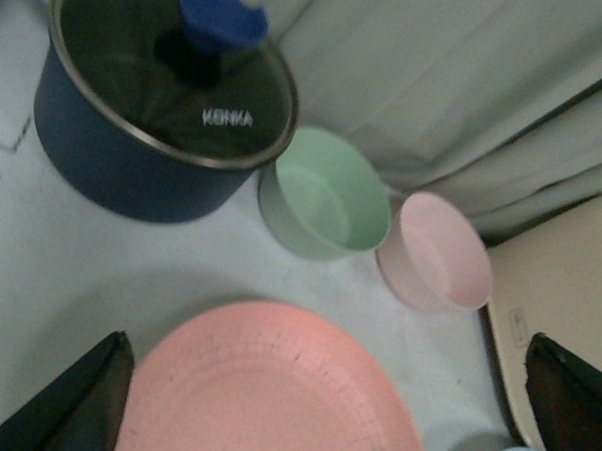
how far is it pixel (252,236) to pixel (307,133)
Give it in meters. 0.106 meters.
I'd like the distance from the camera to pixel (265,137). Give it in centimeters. 32.5 centimeters.
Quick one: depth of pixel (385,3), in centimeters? 35.3 centimeters.
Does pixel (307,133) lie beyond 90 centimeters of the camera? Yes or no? No.
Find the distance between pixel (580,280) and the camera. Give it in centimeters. 46.3 centimeters.
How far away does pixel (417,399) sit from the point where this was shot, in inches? 16.7 inches.
